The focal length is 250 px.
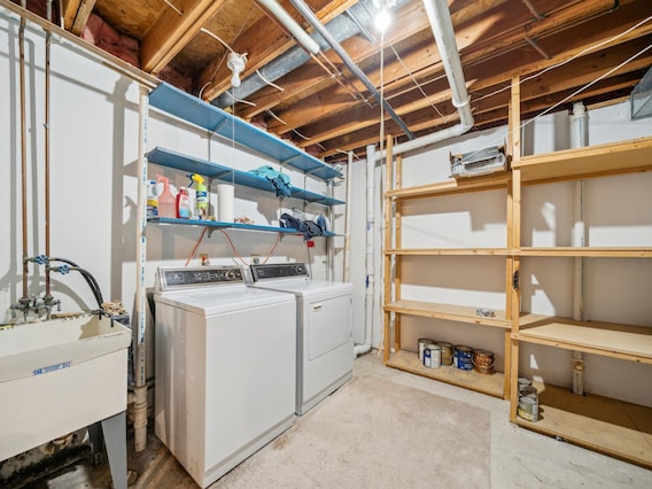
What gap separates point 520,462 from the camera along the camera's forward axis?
1516 millimetres

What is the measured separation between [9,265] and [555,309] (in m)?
3.86

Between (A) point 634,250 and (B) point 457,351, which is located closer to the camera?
(A) point 634,250

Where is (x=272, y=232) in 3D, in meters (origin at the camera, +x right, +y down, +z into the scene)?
(-0.57, -0.13, 2.62)

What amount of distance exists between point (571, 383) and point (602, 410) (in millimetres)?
304

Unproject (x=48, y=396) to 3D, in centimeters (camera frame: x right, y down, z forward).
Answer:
(-107, 58, 91)

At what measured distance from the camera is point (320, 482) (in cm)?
132

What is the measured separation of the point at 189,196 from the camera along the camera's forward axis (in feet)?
6.46

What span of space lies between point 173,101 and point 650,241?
3664 millimetres

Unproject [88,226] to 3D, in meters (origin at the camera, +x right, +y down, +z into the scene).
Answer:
(-1.48, -0.11, 1.49)

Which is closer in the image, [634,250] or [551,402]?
[634,250]

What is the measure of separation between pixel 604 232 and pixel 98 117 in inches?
151

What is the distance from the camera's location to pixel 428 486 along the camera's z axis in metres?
1.34

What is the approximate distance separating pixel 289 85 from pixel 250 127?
47 cm

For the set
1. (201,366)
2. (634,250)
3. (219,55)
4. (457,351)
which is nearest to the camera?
(201,366)

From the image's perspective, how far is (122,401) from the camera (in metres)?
1.11

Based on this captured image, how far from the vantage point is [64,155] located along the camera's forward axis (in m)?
1.41

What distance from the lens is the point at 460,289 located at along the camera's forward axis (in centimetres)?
271

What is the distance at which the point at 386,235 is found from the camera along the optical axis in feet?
9.00

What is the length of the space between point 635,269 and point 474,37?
2134mm

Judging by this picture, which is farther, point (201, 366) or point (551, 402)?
point (551, 402)

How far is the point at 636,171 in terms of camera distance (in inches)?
77.9

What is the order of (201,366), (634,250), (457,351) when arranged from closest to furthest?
(201,366)
(634,250)
(457,351)
